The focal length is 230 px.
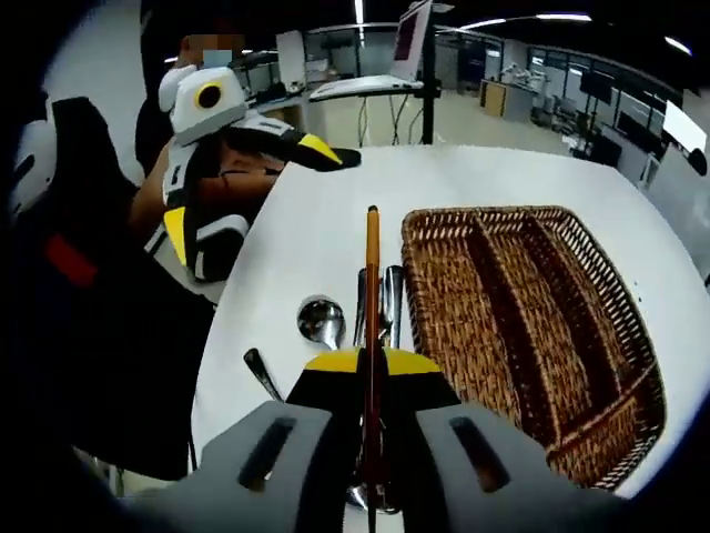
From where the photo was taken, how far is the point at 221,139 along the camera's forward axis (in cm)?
19.7

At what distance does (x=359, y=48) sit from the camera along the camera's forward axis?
12.137ft

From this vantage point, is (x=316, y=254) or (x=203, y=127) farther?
(x=316, y=254)

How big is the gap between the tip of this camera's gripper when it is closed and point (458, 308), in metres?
0.12

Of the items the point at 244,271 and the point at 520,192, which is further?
the point at 520,192

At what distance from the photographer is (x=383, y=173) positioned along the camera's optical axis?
1.405 ft

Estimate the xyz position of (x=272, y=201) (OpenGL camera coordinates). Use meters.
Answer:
(-0.172, 0.086, -0.396)

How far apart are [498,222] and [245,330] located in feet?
1.05

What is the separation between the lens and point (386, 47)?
369.5 cm

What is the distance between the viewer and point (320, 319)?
0.21 metres

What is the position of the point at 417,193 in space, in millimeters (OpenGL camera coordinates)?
(82, 91, -373)

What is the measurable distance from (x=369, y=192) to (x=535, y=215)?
10.12 inches

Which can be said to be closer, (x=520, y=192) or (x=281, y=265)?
(x=281, y=265)

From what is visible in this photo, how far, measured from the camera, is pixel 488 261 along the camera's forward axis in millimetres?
219

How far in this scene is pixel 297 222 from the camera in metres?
0.34

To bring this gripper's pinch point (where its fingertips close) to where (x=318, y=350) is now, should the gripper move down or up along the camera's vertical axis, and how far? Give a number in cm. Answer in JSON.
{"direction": "down", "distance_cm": 3.8}

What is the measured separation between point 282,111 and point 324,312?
6.170ft

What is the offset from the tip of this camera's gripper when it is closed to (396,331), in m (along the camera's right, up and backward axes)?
(0.015, -0.020, -0.077)

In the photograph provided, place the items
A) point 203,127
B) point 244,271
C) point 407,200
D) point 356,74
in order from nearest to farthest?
point 203,127 < point 244,271 < point 407,200 < point 356,74

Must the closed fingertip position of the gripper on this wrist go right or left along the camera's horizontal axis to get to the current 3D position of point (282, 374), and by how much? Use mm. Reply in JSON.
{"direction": "left", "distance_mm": 88}

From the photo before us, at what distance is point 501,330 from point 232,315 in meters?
0.28

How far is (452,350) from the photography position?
0.599 feet

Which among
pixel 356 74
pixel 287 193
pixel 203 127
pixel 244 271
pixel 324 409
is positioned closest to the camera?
pixel 324 409

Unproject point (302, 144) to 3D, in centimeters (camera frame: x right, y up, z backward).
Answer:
(-6.1, 9.7, -19.9)

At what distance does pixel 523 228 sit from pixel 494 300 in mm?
124

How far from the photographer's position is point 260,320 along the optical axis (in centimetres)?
22.4

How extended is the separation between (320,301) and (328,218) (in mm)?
147
